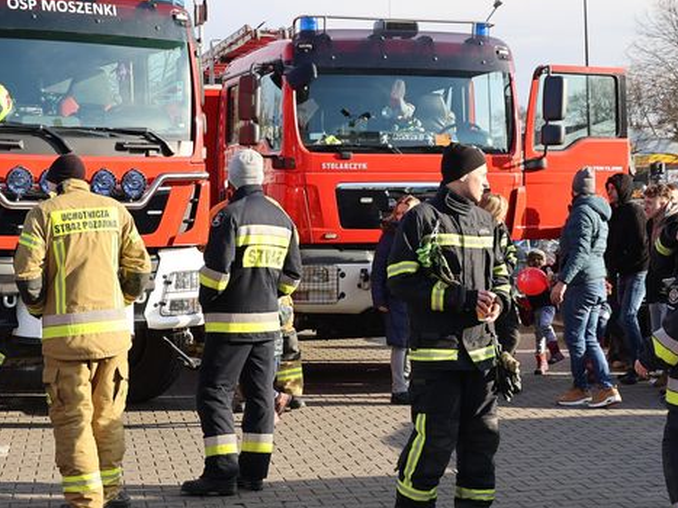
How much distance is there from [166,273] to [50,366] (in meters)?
2.89

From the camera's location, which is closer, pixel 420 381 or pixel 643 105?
pixel 420 381

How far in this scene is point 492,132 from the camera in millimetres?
12422

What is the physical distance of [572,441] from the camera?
9.42 meters

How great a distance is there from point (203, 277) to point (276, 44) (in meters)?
5.32

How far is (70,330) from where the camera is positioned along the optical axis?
7136 millimetres

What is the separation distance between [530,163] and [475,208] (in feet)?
19.4

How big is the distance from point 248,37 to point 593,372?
5990 millimetres

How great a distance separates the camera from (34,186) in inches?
388

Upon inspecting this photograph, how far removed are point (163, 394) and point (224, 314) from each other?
14.0ft

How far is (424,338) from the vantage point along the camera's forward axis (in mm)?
6569

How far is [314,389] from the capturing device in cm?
1240

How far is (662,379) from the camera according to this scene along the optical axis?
38.2 ft

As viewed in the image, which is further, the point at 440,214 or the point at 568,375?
the point at 568,375

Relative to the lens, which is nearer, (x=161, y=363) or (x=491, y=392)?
(x=491, y=392)

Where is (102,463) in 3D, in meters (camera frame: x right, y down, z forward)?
(-1.32, 1.17, 7.35)

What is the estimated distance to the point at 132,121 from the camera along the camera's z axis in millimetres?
10349

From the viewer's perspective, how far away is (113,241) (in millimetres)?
7324

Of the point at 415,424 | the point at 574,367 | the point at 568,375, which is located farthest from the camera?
the point at 568,375

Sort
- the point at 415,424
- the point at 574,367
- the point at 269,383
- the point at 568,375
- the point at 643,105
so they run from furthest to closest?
the point at 643,105, the point at 568,375, the point at 574,367, the point at 269,383, the point at 415,424

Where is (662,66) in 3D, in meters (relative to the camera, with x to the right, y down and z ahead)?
(12.29, -7.14, 49.91)

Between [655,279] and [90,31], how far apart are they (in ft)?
16.8

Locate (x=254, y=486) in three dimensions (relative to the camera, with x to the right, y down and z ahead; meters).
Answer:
(-0.50, 1.39, 7.89)
